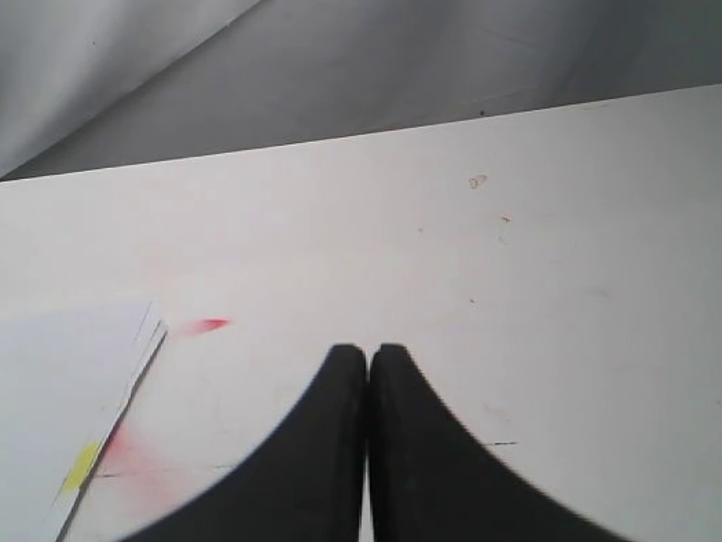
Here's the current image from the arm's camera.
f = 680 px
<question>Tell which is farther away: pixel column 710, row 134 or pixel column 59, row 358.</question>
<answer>I think pixel column 710, row 134.</answer>
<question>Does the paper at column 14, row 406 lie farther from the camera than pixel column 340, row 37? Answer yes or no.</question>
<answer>no</answer>
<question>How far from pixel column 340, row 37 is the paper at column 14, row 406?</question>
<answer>Looks like 26.0 inches.</answer>
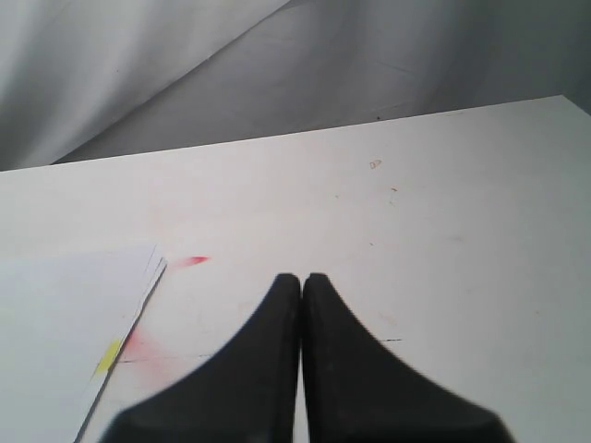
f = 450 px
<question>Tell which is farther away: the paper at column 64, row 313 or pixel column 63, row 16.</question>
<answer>I think pixel column 63, row 16.</answer>
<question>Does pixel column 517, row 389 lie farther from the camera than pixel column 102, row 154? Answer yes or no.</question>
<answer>no</answer>
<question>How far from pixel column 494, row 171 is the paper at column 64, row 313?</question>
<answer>Looks like 18.1 inches.</answer>
